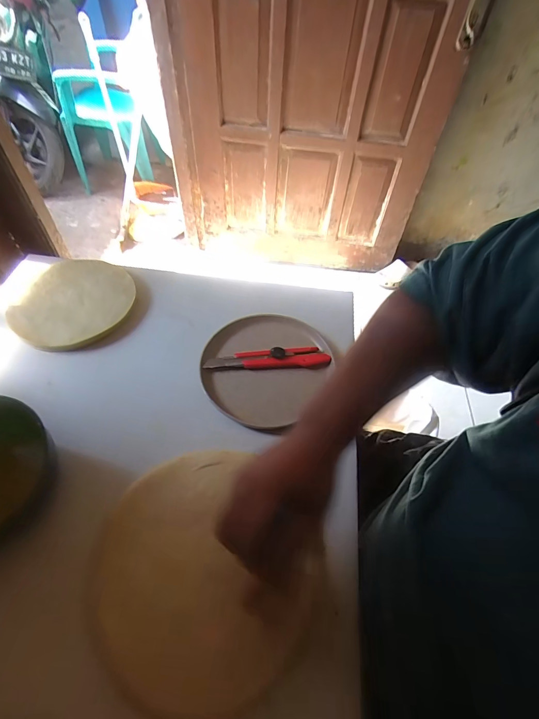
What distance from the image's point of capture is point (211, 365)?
1.684 feet

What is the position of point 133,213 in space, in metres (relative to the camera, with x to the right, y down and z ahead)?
(-0.807, -0.868, 2.130)

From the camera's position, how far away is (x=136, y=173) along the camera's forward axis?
2.262 meters

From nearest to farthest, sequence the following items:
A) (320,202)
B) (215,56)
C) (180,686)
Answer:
(180,686) → (215,56) → (320,202)

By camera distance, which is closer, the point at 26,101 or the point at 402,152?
the point at 402,152

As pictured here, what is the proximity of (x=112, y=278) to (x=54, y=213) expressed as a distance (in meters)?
2.100

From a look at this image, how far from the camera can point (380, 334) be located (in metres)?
0.357

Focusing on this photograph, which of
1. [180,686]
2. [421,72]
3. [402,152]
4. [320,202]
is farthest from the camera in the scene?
[320,202]

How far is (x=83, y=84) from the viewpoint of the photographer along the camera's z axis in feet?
5.977

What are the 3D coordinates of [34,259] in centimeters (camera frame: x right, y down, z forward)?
(-42.1, -18.0, 64.3)

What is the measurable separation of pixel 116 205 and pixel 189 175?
106.2 cm

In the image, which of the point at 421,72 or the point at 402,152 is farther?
the point at 402,152

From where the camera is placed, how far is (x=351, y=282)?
184.0 cm

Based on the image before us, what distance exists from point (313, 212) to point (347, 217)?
6.51 inches

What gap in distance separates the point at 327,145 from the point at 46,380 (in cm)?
132.9

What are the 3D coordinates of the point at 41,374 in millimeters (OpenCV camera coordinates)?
(-319, 21, 500)

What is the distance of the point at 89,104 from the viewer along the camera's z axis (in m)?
1.940

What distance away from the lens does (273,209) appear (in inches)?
62.15

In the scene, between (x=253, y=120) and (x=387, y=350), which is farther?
(x=253, y=120)

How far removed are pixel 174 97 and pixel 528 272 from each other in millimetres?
1532

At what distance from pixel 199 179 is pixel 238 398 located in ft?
4.315

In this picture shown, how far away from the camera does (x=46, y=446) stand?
38.6cm

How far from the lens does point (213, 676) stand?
31.3 centimetres
